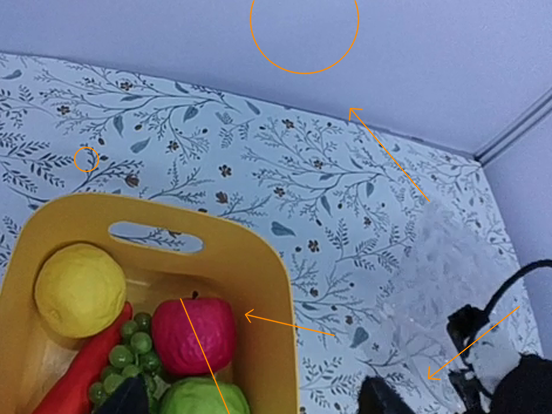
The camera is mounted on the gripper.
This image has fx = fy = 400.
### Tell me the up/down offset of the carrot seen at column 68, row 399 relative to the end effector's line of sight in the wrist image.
In the tool frame, the up-or-down offset from the tool line to the carrot seen at column 68, row 399 is 16.9cm down.

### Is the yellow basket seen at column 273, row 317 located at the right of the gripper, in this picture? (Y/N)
Y

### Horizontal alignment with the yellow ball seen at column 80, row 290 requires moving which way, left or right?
Aligning the TCP with the yellow ball seen at column 80, row 290 requires a shift to the left.

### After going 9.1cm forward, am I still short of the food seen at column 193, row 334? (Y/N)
Y

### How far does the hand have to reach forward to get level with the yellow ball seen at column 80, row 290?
The fingertips would draw even with the yellow ball seen at column 80, row 290 after a forward move of 15.7cm.

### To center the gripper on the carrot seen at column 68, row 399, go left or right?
To grasp the carrot seen at column 68, row 399, the jaws have to slide left.

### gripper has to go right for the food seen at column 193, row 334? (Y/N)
N

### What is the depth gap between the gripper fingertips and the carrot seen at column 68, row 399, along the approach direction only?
The gripper's remaining advance to be level with the carrot seen at column 68, row 399 is 10.4cm.

